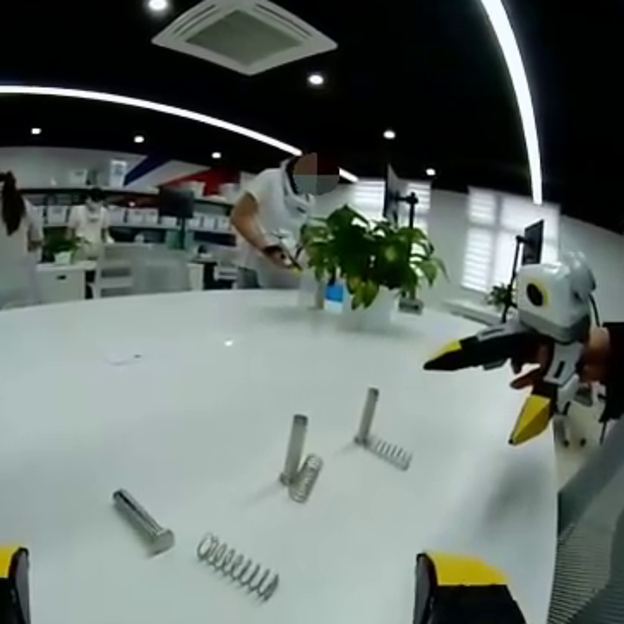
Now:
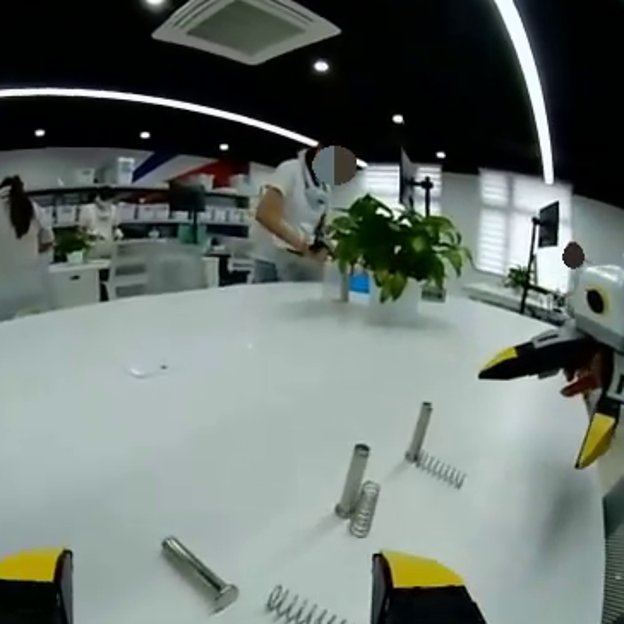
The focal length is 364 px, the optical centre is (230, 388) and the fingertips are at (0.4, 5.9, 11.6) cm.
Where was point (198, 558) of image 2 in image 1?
[143, 508]
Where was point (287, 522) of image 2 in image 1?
[230, 486]
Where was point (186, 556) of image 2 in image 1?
[132, 506]
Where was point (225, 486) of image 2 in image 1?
[178, 454]
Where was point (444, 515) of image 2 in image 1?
[388, 492]
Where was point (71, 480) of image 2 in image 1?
[41, 447]
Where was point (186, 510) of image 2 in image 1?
[139, 471]
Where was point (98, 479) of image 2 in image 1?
[65, 446]
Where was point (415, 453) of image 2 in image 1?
[363, 437]
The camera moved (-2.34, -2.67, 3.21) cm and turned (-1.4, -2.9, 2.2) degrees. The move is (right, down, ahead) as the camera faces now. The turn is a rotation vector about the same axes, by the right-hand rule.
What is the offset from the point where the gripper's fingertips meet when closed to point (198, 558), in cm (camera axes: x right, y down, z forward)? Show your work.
Match in image 1: (143, 508)
Lens distortion: too large to triangulate
Estimated depth: about 21.4 cm
Right of the camera: about -2.0 cm
Down from the camera: about 10.9 cm
Offset = (right, down, depth) - fingertips = (-2.0, 10.9, 21.4) - (0.4, 5.9, 11.6) = (-2.4, 5.0, 9.8) cm
Between the fingers? no
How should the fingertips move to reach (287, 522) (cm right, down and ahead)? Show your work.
Match in image 1: (230, 486)
Lens distortion: too large to triangulate
Estimated depth: about 24.6 cm
Right of the camera: about 4.1 cm
Down from the camera: about 9.6 cm
Offset = (right, down, depth) - fingertips = (4.1, 9.6, 24.6) - (0.4, 5.9, 11.6) = (3.7, 3.7, 13.0) cm
Between the fingers? no
